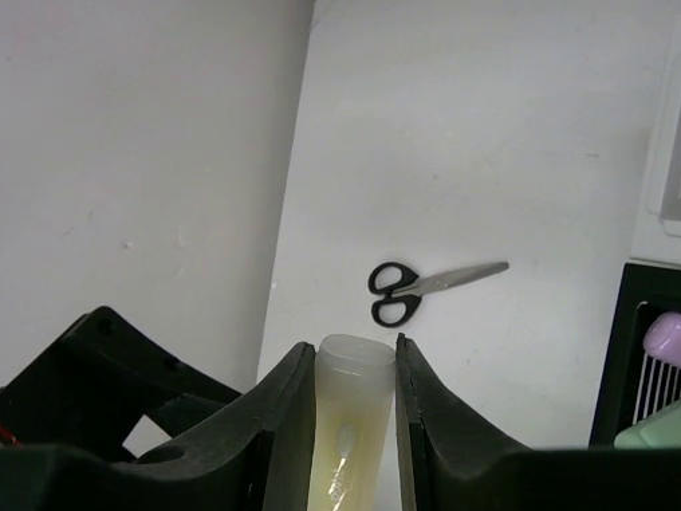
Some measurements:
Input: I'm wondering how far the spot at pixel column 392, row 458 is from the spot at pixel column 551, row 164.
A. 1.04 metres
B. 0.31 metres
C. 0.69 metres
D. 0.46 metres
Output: B.
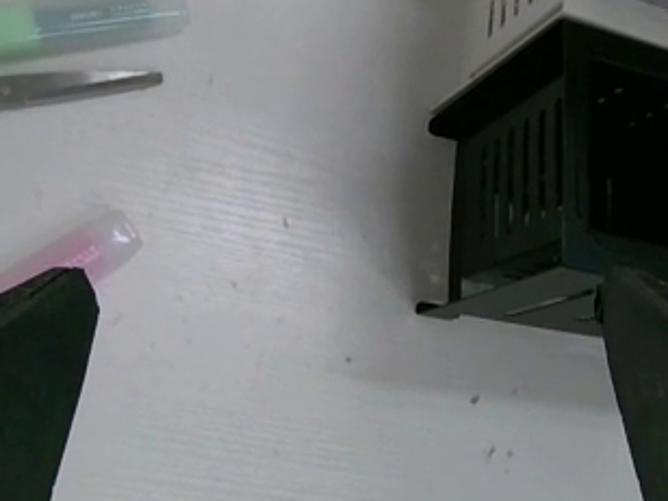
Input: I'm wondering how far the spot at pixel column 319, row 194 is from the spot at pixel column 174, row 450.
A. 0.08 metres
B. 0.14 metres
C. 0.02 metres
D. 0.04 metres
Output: B.
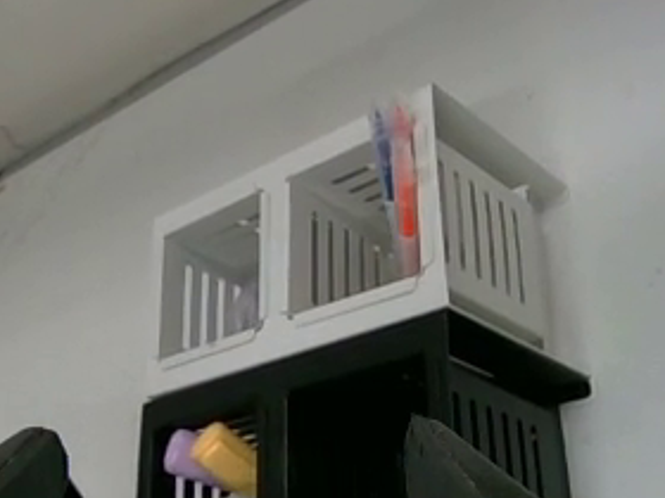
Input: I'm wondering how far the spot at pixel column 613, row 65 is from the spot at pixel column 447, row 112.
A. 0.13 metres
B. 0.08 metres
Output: A.
